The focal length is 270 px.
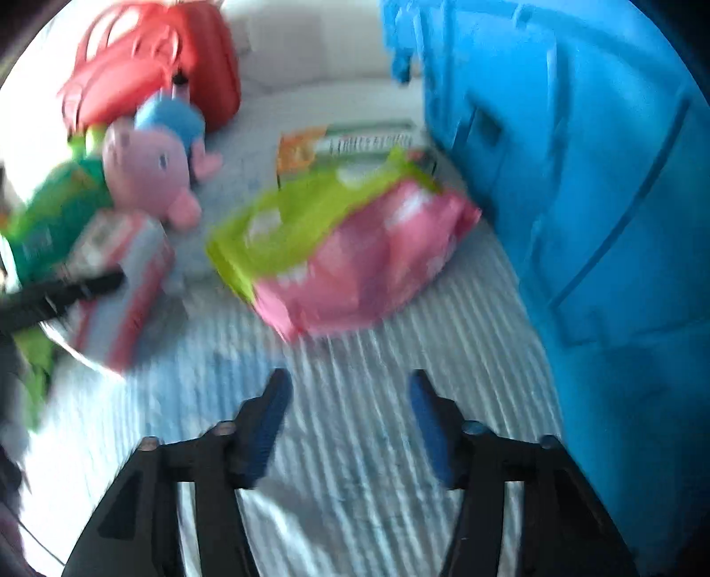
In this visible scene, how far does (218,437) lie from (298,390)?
77 mm

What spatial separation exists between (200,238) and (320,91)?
1.119 ft

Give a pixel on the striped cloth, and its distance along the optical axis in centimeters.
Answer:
(355, 355), 15.4 centimeters

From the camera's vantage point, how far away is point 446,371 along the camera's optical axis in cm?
14.5

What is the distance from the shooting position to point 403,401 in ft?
0.46

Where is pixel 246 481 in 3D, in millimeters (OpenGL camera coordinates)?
(-29, -50, -60)

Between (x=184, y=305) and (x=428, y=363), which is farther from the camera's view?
(x=184, y=305)

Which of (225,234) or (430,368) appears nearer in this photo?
(430,368)

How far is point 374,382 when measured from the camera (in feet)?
0.48

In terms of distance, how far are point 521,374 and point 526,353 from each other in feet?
0.05

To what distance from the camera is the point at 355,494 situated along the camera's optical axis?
0.12 metres

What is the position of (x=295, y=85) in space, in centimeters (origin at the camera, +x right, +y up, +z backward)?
(-10.3, 41.2, -39.0)

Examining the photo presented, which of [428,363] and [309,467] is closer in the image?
[309,467]

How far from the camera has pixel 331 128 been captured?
0.25m

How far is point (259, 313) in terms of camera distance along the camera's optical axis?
0.16m

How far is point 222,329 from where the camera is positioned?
16.5 centimetres

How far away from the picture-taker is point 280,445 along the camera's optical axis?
132mm

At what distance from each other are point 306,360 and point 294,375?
0.036ft
